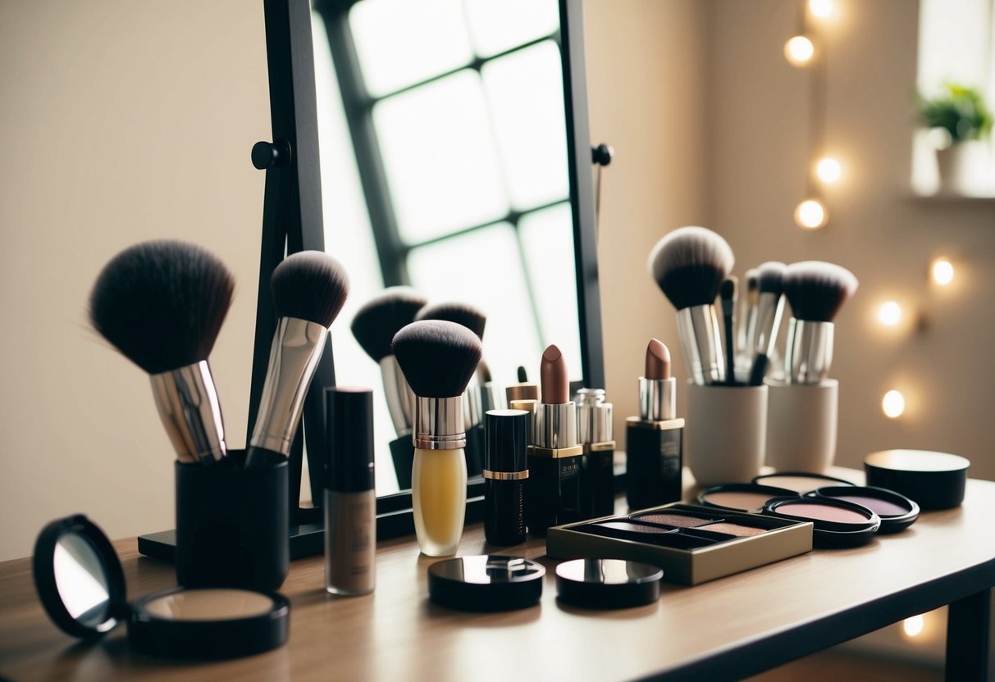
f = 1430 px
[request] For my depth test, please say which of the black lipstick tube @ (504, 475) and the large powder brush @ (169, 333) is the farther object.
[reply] the black lipstick tube
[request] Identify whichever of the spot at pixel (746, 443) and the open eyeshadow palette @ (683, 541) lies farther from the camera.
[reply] the spot at pixel (746, 443)
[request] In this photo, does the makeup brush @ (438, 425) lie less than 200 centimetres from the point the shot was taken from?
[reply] yep
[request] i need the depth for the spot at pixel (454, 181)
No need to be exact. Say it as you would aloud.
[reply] ninety-two centimetres
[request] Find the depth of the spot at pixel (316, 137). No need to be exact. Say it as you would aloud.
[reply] eighty-one centimetres
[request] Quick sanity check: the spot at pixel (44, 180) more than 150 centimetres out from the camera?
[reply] nope
